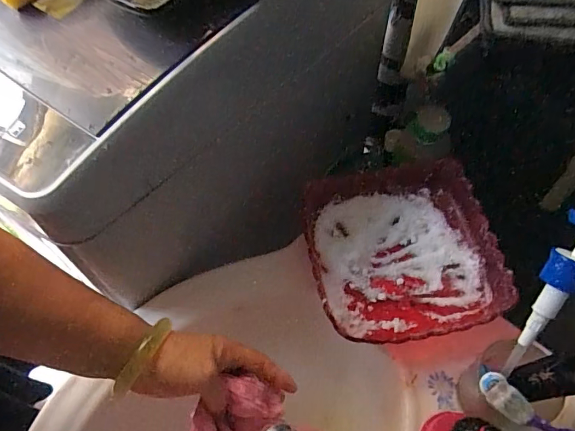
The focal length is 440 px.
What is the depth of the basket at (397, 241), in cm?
49.8
